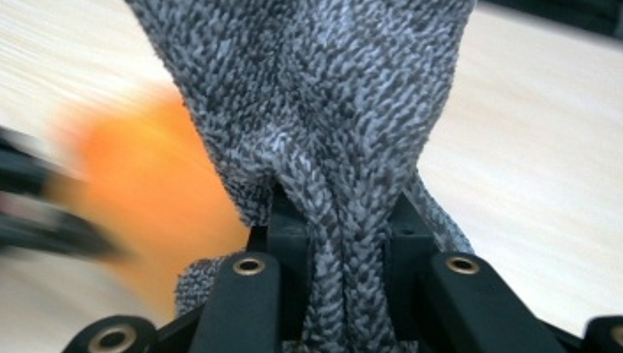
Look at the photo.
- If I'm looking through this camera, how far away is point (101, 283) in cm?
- About 22.9 cm
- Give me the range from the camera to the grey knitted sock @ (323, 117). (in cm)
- About 7.7 cm
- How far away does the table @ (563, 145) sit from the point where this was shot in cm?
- About 32.7 cm
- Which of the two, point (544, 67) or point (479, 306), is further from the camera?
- Point (544, 67)
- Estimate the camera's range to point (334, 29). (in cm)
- About 7.4 cm
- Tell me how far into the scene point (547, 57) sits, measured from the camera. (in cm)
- About 39.4 cm
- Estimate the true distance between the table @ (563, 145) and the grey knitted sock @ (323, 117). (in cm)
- About 32.6 cm
